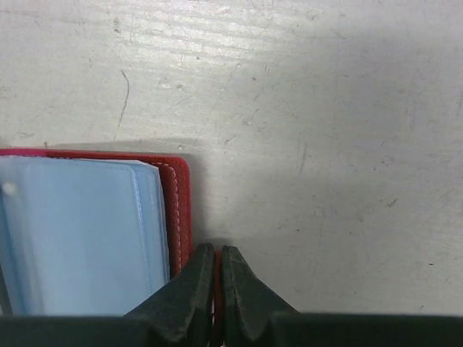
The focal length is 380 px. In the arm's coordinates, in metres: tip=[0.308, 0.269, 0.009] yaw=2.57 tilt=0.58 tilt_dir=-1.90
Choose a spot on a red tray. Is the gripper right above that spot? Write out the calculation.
Red tray: pixel (171, 164)
Spot straight below the gripper: (217, 251)
Gap right in the picture ~ -0.016 m
Gap up in the picture ~ 0.035 m
Picture right, in the arm's axes = (cos(yaw), sin(yaw)) = (cos(2.57), sin(2.57)) = (-0.841, 0.541)
Picture up, in the arm's axes = (-sin(yaw), cos(yaw)) = (-0.541, -0.841)
Move = gap right * picture right + gap up * picture up = -0.016 * (-0.841, 0.541) + 0.035 * (-0.541, -0.841) = (-0.005, -0.038) m
New position = tip + move = (0.308, 0.269) + (-0.005, -0.038) = (0.303, 0.231) m
Distance to move = sqrt((-0.005)**2 + (-0.038)**2) = 0.038 m
Lined up (within 0.02 m)? 0.038 >= 0.02, so no
